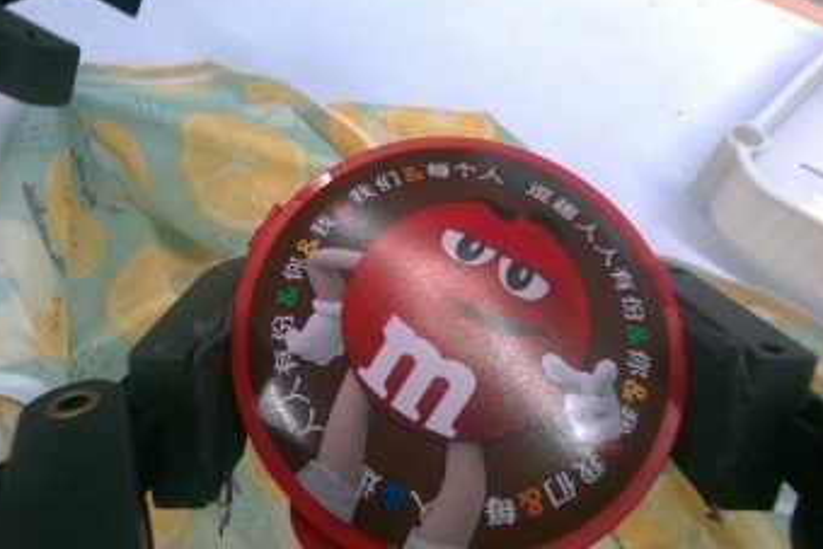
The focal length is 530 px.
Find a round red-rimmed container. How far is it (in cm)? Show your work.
Pixel: (458, 356)
Edge pixels: (233, 342), (681, 342)
Apparent span = 681 − 233 = 448 px
Physical span ≈ 6.4 cm
Depth = focal length × physical span ÷ apparent span = 530 × 6.4 ÷ 448 = 7.6 cm
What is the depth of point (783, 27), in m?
0.323
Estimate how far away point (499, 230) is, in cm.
8.1
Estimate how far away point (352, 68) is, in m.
0.306
